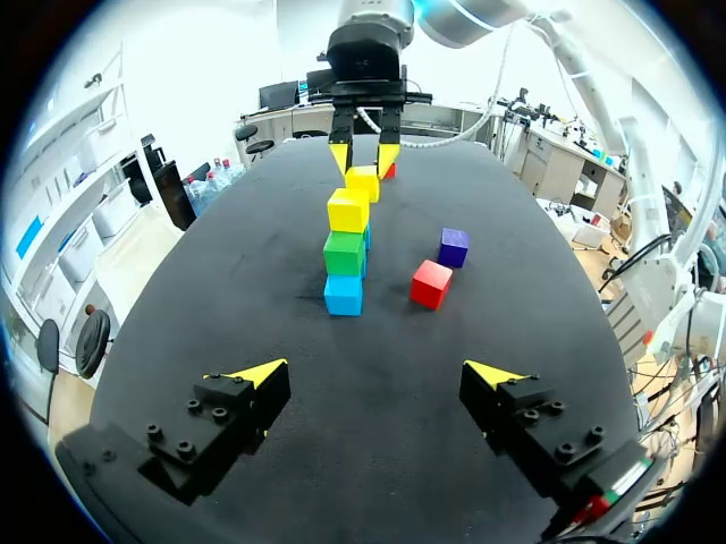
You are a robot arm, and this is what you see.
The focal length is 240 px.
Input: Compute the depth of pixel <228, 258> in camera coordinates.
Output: 28.1 centimeters
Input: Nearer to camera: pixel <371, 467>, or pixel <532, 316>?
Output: pixel <371, 467>
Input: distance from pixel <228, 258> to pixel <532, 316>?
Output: 38.1 centimeters
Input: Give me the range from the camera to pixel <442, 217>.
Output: 33.9 centimeters
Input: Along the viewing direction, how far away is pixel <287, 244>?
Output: 29.8 centimeters
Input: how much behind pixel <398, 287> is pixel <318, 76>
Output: 178.4 centimeters
